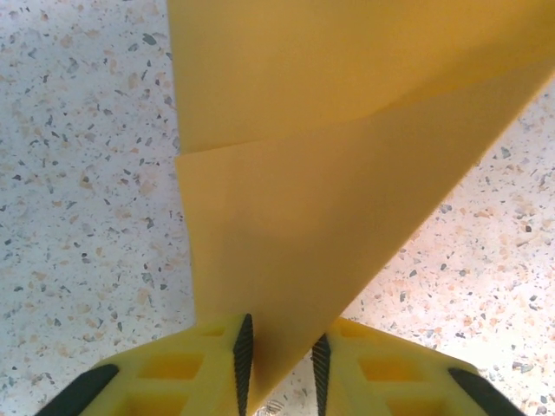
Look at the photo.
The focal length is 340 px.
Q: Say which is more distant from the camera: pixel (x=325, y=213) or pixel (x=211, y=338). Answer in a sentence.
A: It would be pixel (x=325, y=213).
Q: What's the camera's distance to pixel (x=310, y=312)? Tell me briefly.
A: 96 millimeters.
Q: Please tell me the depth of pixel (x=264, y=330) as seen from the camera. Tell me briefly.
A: Around 100 millimeters.
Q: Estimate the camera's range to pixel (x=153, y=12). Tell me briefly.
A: Around 112 millimeters.
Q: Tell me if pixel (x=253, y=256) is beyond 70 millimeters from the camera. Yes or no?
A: Yes.
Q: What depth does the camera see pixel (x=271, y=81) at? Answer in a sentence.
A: It's 110 millimeters away.
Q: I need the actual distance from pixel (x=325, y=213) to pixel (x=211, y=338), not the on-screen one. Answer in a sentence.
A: It's about 48 millimeters.
